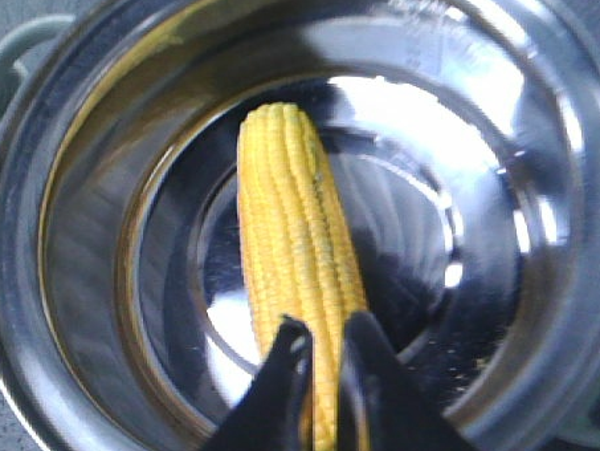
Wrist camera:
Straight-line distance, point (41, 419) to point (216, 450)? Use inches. roughly 6.8 in
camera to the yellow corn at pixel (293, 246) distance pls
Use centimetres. roughly 26.7 cm
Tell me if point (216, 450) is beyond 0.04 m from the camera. yes
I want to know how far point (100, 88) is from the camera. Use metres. roughly 0.290 m
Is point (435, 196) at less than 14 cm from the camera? no
